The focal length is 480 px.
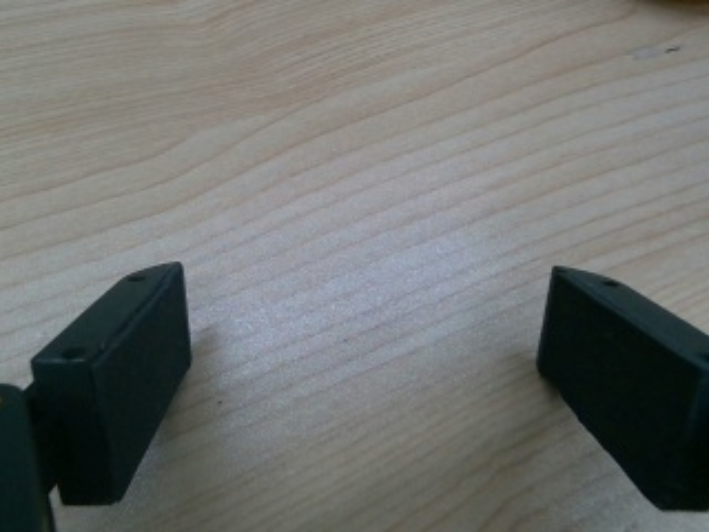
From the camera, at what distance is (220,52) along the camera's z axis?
0.496 feet

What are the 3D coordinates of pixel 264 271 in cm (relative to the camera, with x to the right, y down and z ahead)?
(-2.2, 0.1, 11.8)

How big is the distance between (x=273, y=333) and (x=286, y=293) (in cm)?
1.0

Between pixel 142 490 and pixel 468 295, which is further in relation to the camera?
pixel 468 295

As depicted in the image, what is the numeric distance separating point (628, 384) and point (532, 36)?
5.24 inches

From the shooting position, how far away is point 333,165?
134 millimetres

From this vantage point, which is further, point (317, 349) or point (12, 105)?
point (12, 105)

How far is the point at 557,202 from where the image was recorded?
5.18 inches

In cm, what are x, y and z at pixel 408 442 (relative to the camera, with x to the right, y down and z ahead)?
(1.1, 3.7, 10.3)

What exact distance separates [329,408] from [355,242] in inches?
1.64

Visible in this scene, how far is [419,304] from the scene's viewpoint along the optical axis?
11.7 cm

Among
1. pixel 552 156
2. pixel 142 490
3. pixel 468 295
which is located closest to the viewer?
pixel 142 490

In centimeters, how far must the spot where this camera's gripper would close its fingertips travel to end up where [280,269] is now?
2.1

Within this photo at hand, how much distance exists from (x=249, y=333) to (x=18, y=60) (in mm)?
120

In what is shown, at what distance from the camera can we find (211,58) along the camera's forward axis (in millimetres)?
150

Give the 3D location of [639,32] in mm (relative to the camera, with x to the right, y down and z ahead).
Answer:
(94, -78, 166)

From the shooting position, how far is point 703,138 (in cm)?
14.5

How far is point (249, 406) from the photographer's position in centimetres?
10.4

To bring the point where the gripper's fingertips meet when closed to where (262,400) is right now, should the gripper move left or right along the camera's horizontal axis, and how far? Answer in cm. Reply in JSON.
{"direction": "left", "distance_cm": 2.1}

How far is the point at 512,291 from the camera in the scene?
12.0 centimetres

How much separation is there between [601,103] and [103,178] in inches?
5.78

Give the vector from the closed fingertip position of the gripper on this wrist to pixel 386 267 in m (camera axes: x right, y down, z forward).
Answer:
(0.007, -0.007, 0.007)

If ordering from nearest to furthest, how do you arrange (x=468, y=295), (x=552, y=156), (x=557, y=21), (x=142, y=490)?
(x=142, y=490) → (x=468, y=295) → (x=552, y=156) → (x=557, y=21)

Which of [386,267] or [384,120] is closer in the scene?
[386,267]

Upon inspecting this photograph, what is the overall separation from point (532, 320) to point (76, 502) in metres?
0.099

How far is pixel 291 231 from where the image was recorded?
12.3 centimetres

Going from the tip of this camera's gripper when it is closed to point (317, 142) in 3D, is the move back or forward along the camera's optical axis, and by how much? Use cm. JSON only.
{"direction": "forward", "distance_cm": 2.3}
